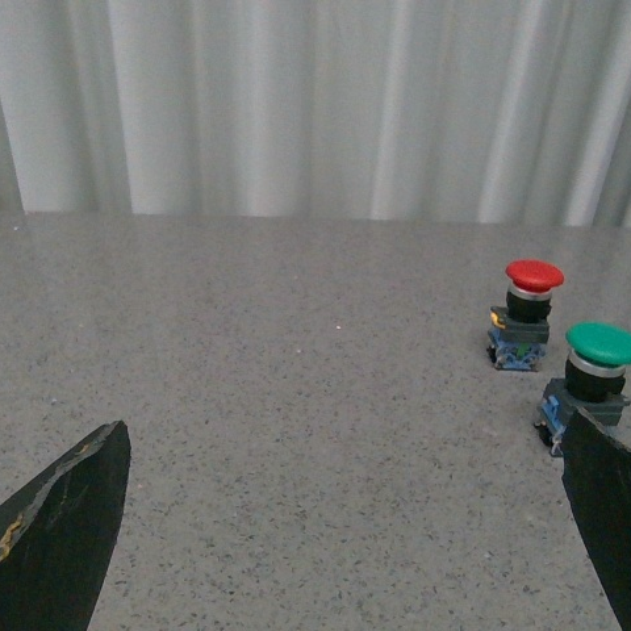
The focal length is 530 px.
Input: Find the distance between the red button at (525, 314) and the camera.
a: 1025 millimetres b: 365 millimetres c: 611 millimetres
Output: b
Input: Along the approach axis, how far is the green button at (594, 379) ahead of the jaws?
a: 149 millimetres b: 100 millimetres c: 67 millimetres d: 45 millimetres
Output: a
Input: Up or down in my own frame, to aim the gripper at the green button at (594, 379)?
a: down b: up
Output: a
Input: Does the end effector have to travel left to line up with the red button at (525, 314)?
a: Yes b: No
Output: b
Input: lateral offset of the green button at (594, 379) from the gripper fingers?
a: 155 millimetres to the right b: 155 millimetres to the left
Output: a
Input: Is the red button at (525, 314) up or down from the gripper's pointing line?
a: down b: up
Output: a
